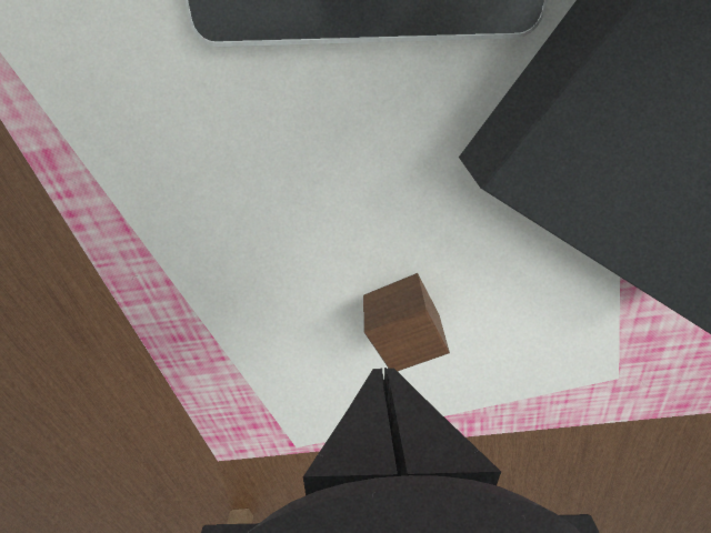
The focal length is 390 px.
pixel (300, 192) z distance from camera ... 8.2 inches.
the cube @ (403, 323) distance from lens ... 8.3 inches.
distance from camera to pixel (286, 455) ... 60.6 inches.
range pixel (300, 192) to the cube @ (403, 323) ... 3.5 inches.
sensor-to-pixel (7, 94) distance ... 7.3 inches.
